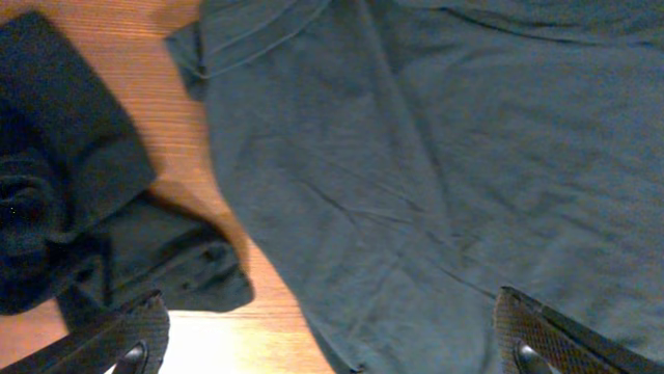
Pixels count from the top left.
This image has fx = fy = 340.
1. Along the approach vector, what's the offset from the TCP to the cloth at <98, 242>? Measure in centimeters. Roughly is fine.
Moving straight along its axis, the tool tip reaches the level of the cloth at <98, 242> after 17 cm.
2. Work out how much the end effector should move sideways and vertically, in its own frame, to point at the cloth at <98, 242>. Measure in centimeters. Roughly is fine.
Aligning the claw with the cloth at <98, 242> in the gripper's own frame takes 21 cm to the left and 10 cm down.
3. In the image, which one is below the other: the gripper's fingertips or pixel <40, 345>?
In the image, pixel <40, 345> is below the gripper's fingertips.
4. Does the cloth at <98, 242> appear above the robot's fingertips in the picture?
Yes.
